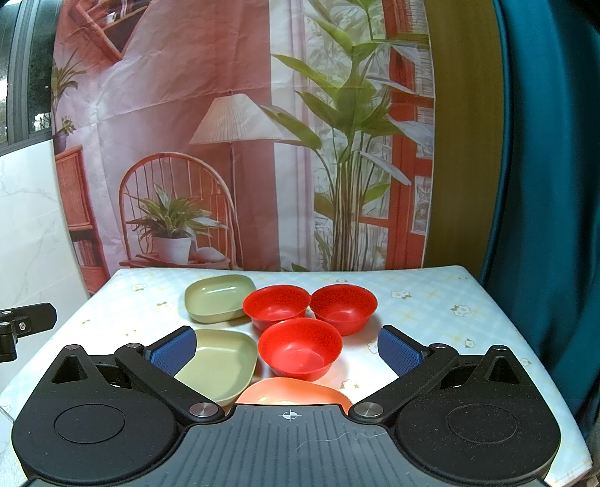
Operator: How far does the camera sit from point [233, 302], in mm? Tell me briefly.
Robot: Point [233, 302] lies at roughly 575 millimetres from the camera.
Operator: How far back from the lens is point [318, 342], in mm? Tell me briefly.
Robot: From where the picture was taken, point [318, 342] is about 421 millimetres away.
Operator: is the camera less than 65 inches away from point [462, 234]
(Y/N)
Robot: Y
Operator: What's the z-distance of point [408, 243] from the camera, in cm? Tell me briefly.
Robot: Looking through the camera, point [408, 243] is about 68.9 centimetres away.
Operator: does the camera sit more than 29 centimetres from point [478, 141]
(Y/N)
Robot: Y
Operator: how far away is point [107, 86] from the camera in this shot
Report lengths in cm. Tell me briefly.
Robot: The distance between the lens and point [107, 86] is 60.6 centimetres.
